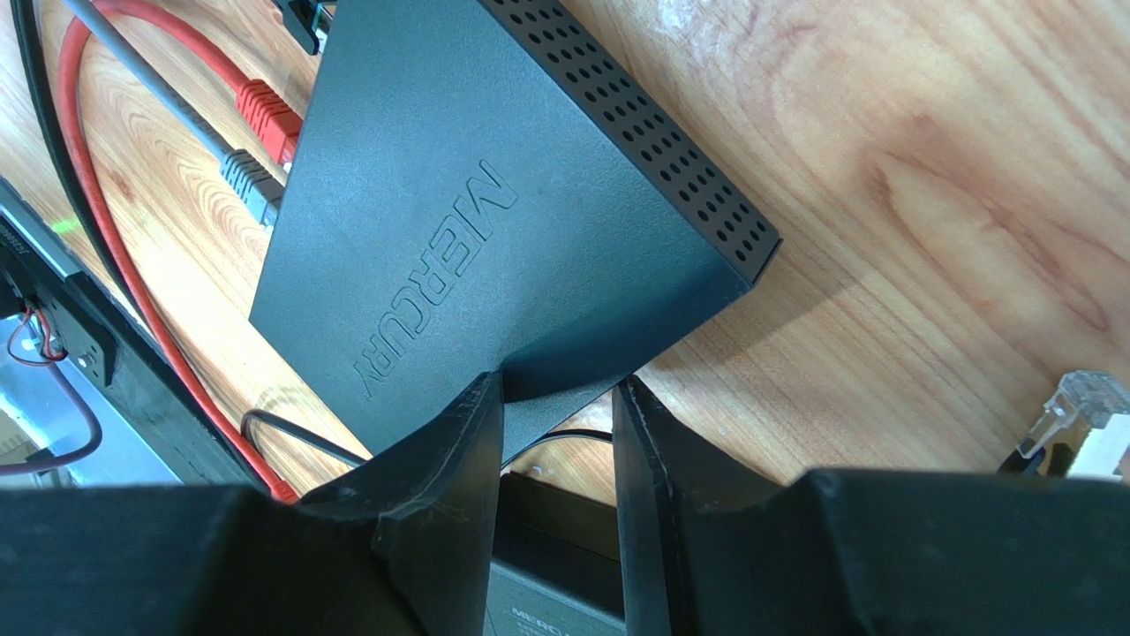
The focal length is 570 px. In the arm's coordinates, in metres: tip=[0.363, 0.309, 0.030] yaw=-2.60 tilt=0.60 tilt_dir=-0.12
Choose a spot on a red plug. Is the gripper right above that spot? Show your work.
Red plug: pixel (276, 122)
Going straight down, the gripper lands at: (555, 381)
Error right in the image ≈ -0.092 m
Error up in the image ≈ 0.058 m
Image right, in the arm's axes = (cos(yaw), sin(yaw)) = (cos(-2.60), sin(-2.60)) = (-0.857, -0.516)
Image up, in the arm's axes = (-sin(yaw), cos(yaw)) = (0.516, -0.857)
Move = error right × image right + error up × image up = -0.092 × (-0.857, -0.516) + 0.058 × (0.516, -0.857) = (0.109, -0.002) m
Goal = tip + move = (0.363, 0.309) + (0.109, -0.002) = (0.472, 0.307) m
Length of the move = √(0.109² + (-0.002)²) = 0.109 m
Lined up (within 0.02 m)? 0.109 ≥ 0.02, so no
